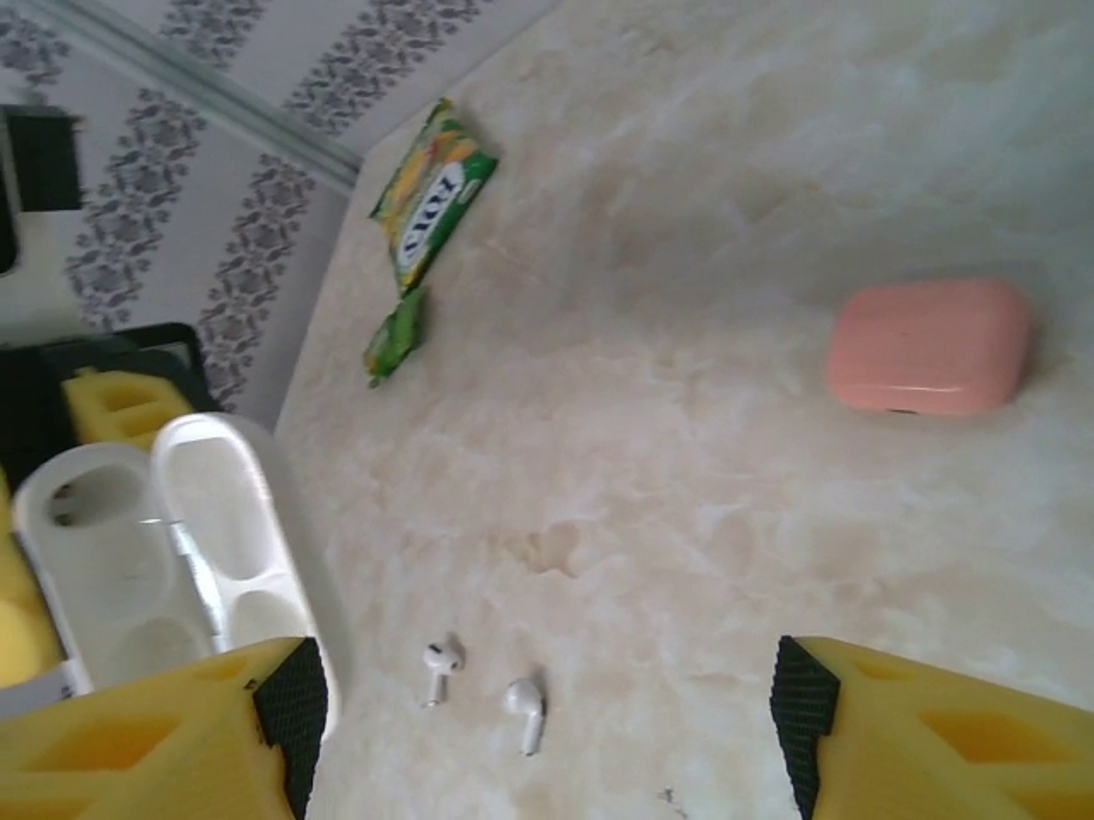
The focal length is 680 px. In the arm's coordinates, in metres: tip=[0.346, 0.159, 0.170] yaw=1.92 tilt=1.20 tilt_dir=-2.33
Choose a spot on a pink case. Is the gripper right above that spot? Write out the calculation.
Pink case: pixel (932, 347)
Going straight down, the gripper lands at: (977, 736)
Gap right in the image ≈ 0.028 m (measured in the arm's xy plane; from this camera angle, the point appears left of the landing spot)
Gap up in the image ≈ 0.106 m
Image right, in the arm's axes = (cos(yaw), sin(yaw)) = (cos(1.92), sin(1.92)) = (-0.342, 0.940)
Image up, in the arm's axes = (-sin(yaw), cos(yaw)) = (-0.940, -0.342)
Move = gap right * image right + gap up * image up = 0.028 * (-0.342, 0.940) + 0.106 * (-0.940, -0.342) = (-0.109, -0.010) m
Goal = tip + move = (0.346, 0.159) + (-0.109, -0.010) = (0.237, 0.149) m
Length of the move = sqrt((-0.109)^2 + (-0.010)^2) = 0.109 m
Lined up (within 0.02 m)? 0.109 >= 0.02, so no
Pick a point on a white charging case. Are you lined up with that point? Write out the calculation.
White charging case: pixel (171, 528)
Going straight down, the gripper lands at: (977, 736)
Gap right in the image ≈ -0.054 m
Gap up in the image ≈ 0.026 m
Image right, in the arm's axes = (cos(yaw), sin(yaw)) = (cos(1.92), sin(1.92)) = (-0.342, 0.940)
Image up, in the arm's axes = (-sin(yaw), cos(yaw)) = (-0.940, -0.342)
Move = gap right * image right + gap up * image up = -0.054 * (-0.342, 0.940) + 0.026 * (-0.940, -0.342) = (-0.006, -0.060) m
Goal = tip + move = (0.346, 0.159) + (-0.006, -0.060) = (0.340, 0.099) m
Length of the move = sqrt((-0.006)^2 + (-0.060)^2) = 0.060 m
Lined up (within 0.02 m)? 0.060 >= 0.02, so no
